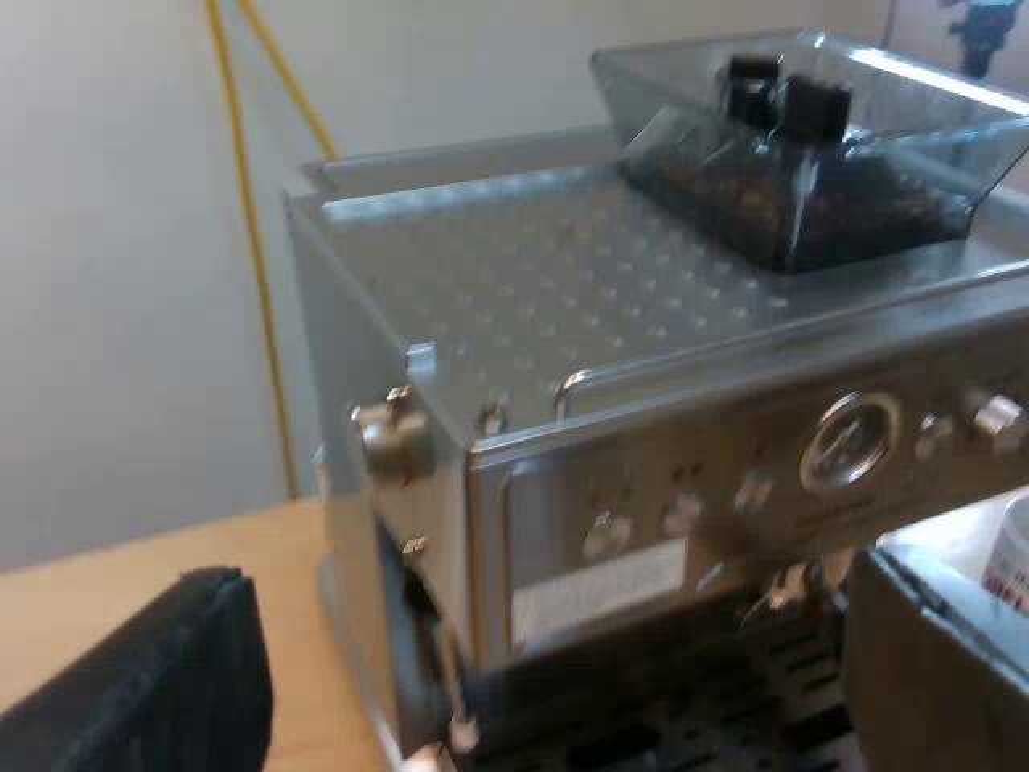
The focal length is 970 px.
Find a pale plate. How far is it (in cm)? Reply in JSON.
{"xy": [598, 607], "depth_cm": 33.9}
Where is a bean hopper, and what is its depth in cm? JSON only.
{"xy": [836, 145], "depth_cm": 35.3}
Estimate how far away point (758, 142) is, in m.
0.371
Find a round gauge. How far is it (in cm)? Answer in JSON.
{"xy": [849, 438], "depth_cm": 35.2}
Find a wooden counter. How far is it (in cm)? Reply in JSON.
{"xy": [161, 555], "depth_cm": 71.7}
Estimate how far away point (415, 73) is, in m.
1.114
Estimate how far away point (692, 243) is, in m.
0.412
